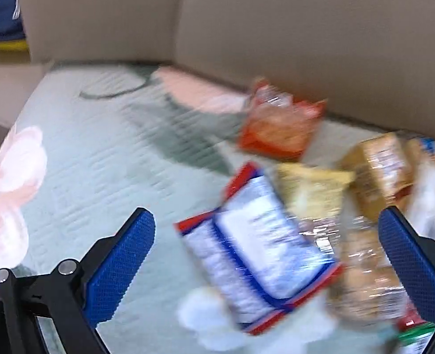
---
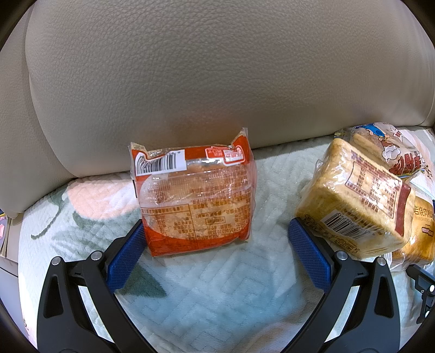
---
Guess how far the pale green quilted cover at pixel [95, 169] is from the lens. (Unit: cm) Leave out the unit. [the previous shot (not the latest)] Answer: 25.1
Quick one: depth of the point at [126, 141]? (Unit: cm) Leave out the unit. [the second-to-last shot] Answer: 26.2
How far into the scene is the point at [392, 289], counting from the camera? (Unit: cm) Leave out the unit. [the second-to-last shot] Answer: 17.3
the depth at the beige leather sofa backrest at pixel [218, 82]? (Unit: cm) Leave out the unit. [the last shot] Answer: 7.7
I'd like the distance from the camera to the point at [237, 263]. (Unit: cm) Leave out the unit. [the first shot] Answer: 19.8
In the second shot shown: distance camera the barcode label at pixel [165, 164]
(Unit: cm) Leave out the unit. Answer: 7.2
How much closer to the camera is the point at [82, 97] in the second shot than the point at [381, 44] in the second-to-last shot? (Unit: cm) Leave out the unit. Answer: 11.2
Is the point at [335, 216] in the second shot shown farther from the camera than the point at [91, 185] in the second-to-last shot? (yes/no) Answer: No.
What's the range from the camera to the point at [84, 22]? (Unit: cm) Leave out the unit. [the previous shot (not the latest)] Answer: 23.8
